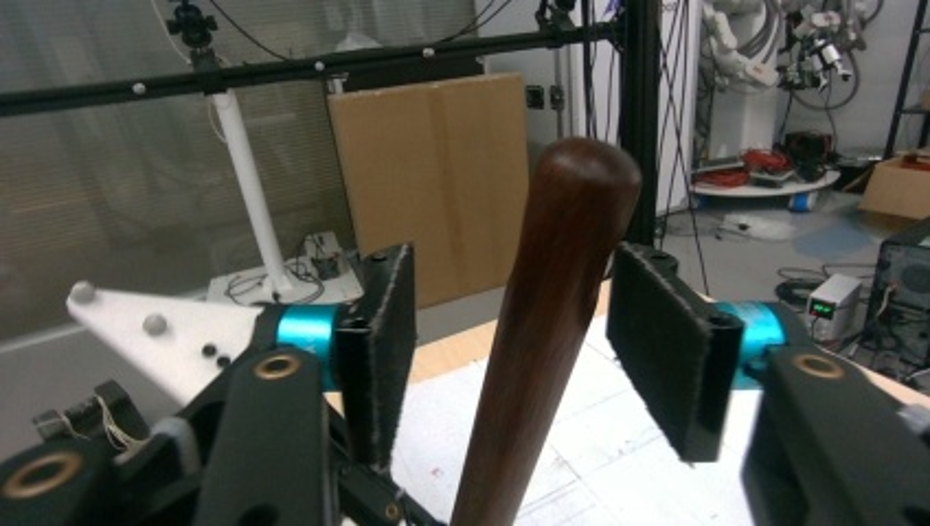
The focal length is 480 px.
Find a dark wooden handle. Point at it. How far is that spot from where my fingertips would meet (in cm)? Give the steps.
Where the fingertips would meet: at (502, 290), depth ≈ 11.2 cm
Dark wooden handle: at (586, 178), depth ≈ 8.5 cm
Ahead = object depth - fingertip depth = 8.5 - 11.2 = -2.7 cm
Right of the fingertips ≈ 1.3 cm
Down from the fingertips ≈ -2.1 cm
Total distance = √(ahead² + right² + down²) = √((-2.7)² + 1.3² + (-2.1)²) = 3.7 cm
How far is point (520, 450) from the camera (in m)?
0.137
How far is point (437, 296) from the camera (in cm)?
212.6
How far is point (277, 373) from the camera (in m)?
0.068
